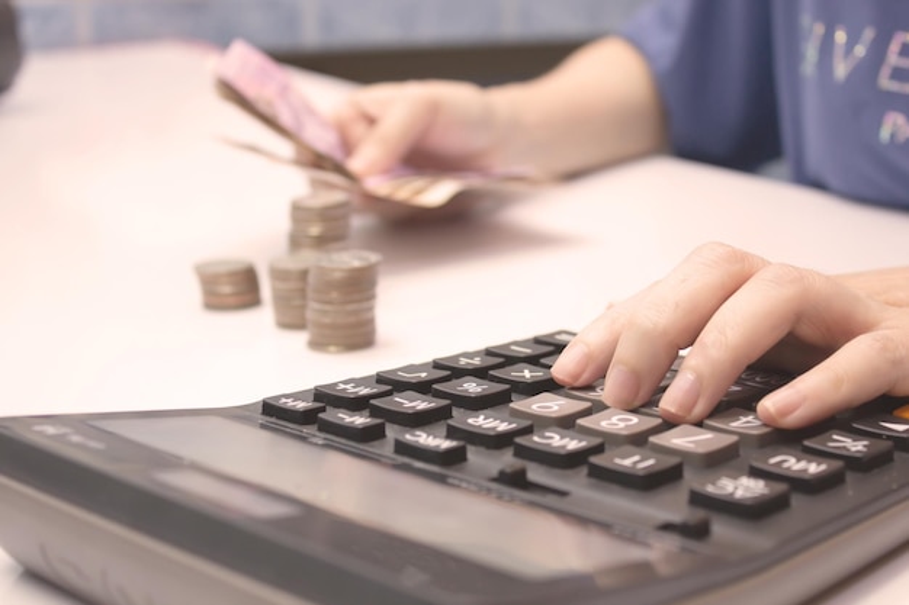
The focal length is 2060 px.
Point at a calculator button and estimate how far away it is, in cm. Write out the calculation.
Pixel: (739, 495)
Opposite edges: (690, 492), (787, 498)
Size in pixels = √((787 - 690)² + (498 - 492)²) = 97 px
Real size ≈ 1.7 cm
Distance from the camera = focal length × real size / size in pixels = 2060 × 1.7 / 97 = 36.1 cm
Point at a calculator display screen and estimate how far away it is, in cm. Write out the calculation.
Pixel: (379, 498)
Opposite edges: (96, 424), (671, 572)
Size in pixels = √((671 - 96)² + (572 - 424)²) = 594 px
Real size ≈ 10.4 cm
Distance from the camera = focal length × real size / size in pixels = 2060 × 10.4 / 594 = 36.1 cm
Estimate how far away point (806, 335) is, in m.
0.419
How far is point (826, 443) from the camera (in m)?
0.384
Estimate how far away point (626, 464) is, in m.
0.371
